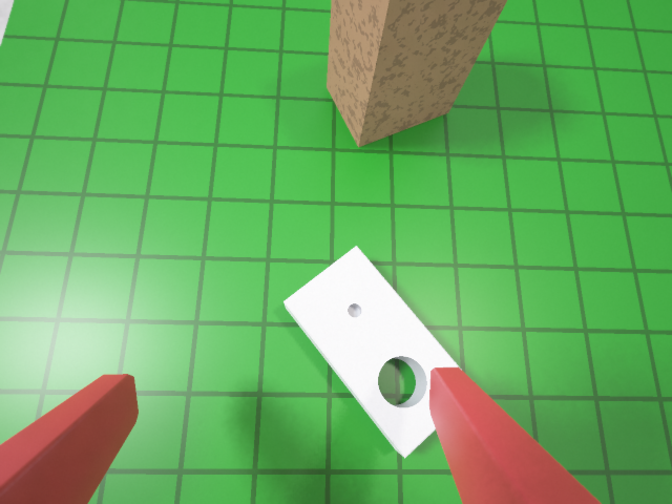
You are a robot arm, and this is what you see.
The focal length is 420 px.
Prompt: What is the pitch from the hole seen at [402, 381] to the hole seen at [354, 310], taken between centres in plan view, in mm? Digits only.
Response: 27

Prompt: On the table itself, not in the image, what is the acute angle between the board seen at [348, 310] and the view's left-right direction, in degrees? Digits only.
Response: 51

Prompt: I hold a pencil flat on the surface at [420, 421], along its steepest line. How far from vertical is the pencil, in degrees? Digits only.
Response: 90

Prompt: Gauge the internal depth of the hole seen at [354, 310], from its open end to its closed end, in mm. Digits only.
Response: 5

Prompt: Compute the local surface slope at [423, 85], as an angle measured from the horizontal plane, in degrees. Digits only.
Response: 90

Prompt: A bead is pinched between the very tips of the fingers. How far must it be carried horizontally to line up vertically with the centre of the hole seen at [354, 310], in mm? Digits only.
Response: 32

